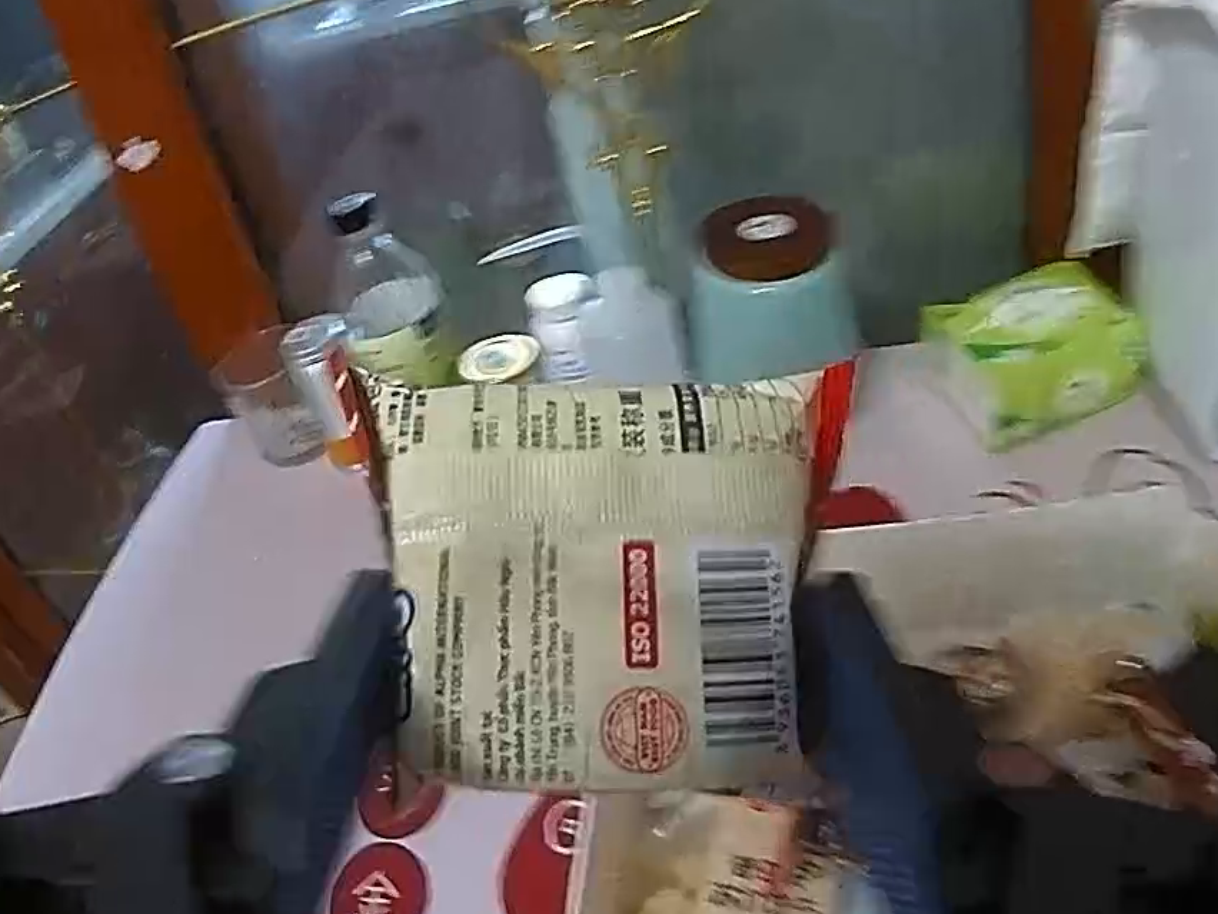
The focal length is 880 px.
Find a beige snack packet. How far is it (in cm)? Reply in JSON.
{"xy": [598, 544], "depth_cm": 11.1}
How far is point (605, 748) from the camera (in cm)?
10.0
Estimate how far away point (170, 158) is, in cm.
59.3
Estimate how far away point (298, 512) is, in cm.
62.4
